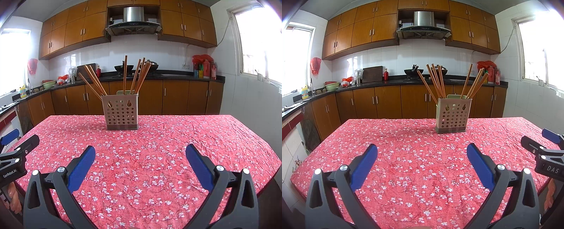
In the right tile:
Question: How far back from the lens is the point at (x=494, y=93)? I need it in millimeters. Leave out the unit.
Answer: 1536

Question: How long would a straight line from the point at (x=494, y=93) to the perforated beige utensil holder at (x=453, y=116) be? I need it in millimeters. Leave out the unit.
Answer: 1645

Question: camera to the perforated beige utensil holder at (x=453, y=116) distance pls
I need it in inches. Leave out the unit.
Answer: 15.4

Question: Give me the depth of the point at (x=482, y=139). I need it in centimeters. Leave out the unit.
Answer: 35.6

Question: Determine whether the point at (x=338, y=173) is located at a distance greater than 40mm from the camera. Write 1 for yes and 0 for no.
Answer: 1

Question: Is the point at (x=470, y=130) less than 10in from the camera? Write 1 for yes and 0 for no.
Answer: 0

